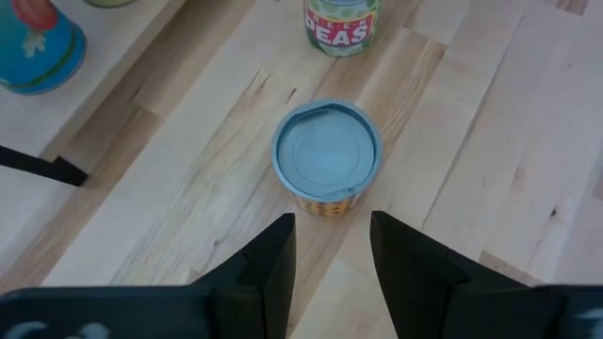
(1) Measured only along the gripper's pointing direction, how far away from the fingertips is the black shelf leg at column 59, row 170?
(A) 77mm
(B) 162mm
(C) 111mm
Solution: C
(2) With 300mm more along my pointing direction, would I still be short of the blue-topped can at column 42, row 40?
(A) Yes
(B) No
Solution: B
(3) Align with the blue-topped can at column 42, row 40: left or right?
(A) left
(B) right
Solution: A
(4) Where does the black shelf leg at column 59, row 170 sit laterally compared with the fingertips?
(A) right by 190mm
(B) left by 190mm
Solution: B
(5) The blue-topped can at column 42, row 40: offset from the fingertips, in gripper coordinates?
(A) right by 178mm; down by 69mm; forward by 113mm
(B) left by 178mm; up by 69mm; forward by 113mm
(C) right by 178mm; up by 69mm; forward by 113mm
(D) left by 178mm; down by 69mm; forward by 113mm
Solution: B
